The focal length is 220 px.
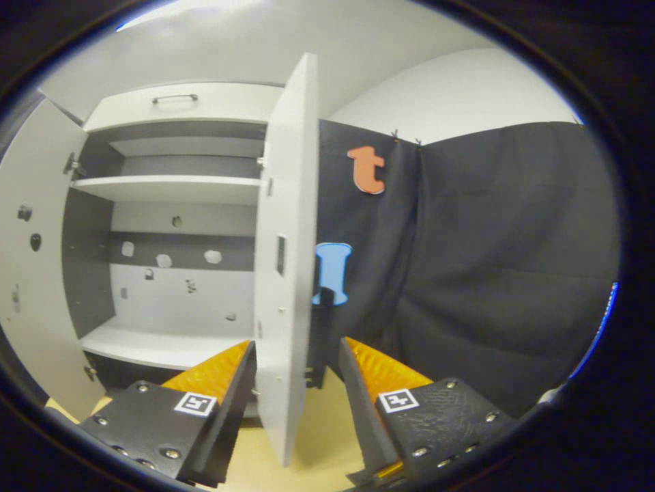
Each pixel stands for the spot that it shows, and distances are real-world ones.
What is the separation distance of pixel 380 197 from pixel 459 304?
595 millimetres

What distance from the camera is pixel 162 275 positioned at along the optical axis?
1.457 feet

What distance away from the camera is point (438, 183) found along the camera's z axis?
879mm

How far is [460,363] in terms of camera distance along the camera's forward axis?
2.026 feet

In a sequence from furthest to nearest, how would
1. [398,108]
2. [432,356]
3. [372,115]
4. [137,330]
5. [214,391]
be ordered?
[372,115] → [398,108] → [432,356] → [137,330] → [214,391]

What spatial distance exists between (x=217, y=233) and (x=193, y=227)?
0.226 ft

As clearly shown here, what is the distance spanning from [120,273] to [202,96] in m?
0.531

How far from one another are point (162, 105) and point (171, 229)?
35.2 cm

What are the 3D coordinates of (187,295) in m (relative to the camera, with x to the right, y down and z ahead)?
(-0.367, 0.150, 0.479)

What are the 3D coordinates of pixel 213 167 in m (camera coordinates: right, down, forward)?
(-0.299, -0.248, 0.500)

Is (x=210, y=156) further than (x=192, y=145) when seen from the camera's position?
Yes

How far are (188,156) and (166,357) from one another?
61.8 cm

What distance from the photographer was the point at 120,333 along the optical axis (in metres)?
0.345

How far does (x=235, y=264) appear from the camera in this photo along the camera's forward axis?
555 millimetres

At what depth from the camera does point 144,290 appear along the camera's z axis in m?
0.413

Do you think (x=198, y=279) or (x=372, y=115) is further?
(x=372, y=115)

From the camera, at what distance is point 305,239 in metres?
0.151

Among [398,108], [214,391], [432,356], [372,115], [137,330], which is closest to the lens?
[214,391]

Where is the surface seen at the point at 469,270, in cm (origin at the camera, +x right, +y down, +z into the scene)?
(54.3, 10.0, 69.8)

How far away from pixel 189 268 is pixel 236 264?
0.432 ft

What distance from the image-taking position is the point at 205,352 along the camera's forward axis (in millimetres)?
464

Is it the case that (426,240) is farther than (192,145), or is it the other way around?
(426,240)

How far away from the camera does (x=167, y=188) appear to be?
313 millimetres
